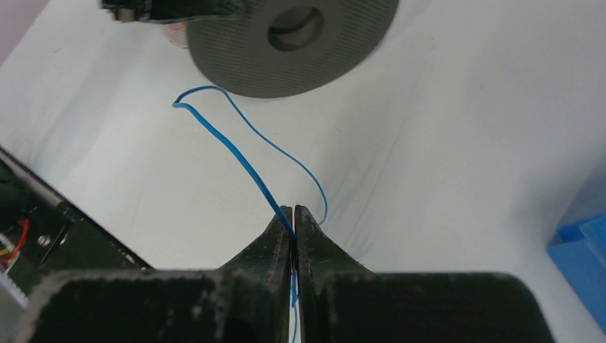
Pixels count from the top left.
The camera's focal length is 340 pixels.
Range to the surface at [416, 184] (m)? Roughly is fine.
0.34 metres
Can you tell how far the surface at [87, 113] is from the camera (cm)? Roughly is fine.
49 centimetres
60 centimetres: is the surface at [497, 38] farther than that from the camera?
nope
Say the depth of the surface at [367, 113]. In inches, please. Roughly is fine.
15 inches
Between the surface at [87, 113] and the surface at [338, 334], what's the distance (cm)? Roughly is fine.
57 centimetres
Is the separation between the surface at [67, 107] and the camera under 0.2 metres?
nope
